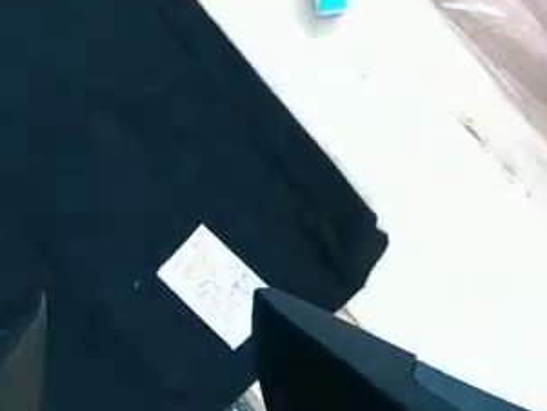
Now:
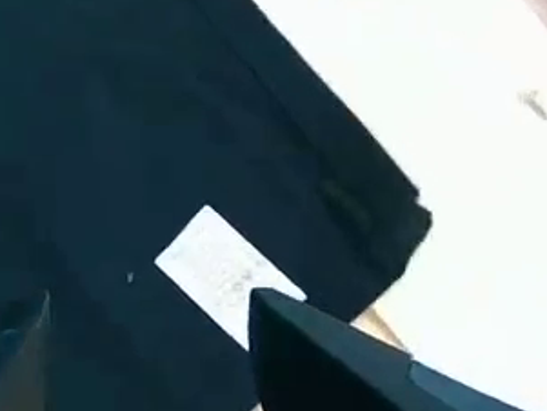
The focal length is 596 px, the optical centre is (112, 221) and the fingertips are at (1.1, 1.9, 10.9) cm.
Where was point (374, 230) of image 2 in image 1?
[342, 249]
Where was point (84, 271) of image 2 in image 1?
[94, 279]
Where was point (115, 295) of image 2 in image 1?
[121, 300]
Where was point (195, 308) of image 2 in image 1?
[191, 314]
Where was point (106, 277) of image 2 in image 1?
[113, 283]
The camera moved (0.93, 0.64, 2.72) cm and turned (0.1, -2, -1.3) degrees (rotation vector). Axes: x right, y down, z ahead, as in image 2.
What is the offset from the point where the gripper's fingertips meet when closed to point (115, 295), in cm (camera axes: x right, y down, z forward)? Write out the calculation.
Match in image 1: (121, 300)
Lens distortion: small
With the camera's turn undone = (121, 300) rotated by (-0.1, 2, 1.3) degrees = (140, 302)
Parallax in x = 140 - 115 = 25 px
Pixels from centre = 140 - 112 = 28 px
Depth = (focal length · move right - pixels from centre · move ahead) / parallax = (596 · 0.93 - 28 · 2.72) / 25 = (554.28 - 76.16) / 25 = 478.12 / 25 = 19.1 cm
Right of the camera = (x - centre x) · depth / focal length = (115 - 112) · 19.1 / 596 = 0.1 cm
Down from the camera = (y - centre y) · depth / focal length = (295 - 221) · 19.1 / 596 = 2.4 cm
From the fingertips = (right, down, depth) - fingertips = (0.1, 2.4, 19.1) - (1.1, 1.9, 10.9) = (-1.0, 0.5, 8.2) cm
Between the fingers? no
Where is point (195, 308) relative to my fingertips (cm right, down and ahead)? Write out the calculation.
Match in image 1: (191, 314)
Lens distortion: small
With the camera's turn undone = (191, 314) rotated by (-0.1, 2, 1.3) degrees = (210, 318)
Parallax in x = 210 - 195 = 15 px
Pixels from centre = 210 - 112 = 98 px
Depth = (focal length · move right - pixels from centre · move ahead) / parallax = (596 · 0.93 - 98 · 2.72) / 15 = (554.28 - 266.56) / 15 = 287.72 / 15 = 19.2 cm
Right of the camera = (x - centre x) · depth / focal length = (195 - 112) · 19.2 / 596 = 2.7 cm
Down from the camera = (y - centre y) · depth / focal length = (308 - 221) · 19.2 / 596 = 2.8 cm
From the fingertips = (right, down, depth) - fingertips = (2.7, 2.8, 19.2) - (1.1, 1.9, 10.9) = (1.6, 0.9, 8.3) cm
Between the fingers? no
